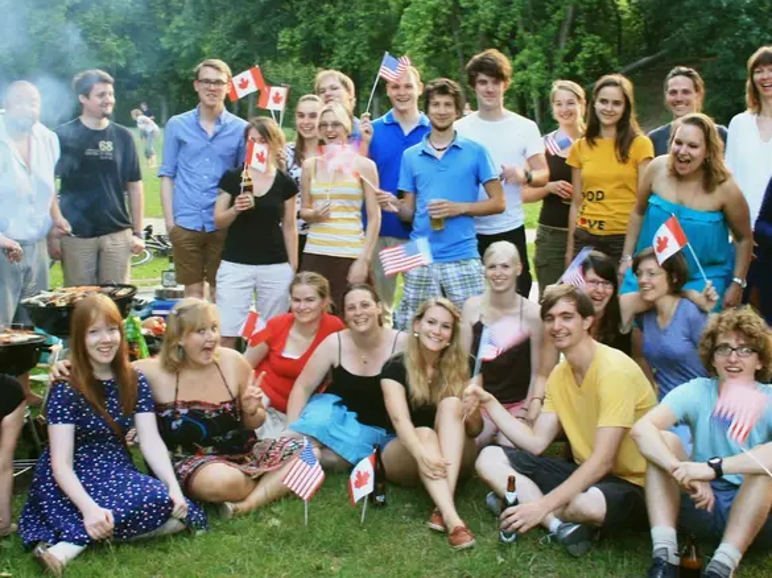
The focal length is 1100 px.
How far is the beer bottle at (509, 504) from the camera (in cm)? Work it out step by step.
Edge pixels: (509, 474), (508, 543)
Actual span ≈ 28.2 cm
Span in pixels = sqrt((509 - 508)^2 + (543 - 474)^2) = 69 px
Depth = focal length * actual span / span in pixels = 1100 * 28.2 / 69 = 449.6 cm
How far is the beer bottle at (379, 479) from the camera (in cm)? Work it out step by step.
Edge pixels: (379, 445), (379, 506)
Actual span ≈ 27.5 cm
Span in pixels = 506 - 445 = 61 px
Depth = focal length * actual span / span in pixels = 1100 * 27.5 / 61 = 495.9 cm
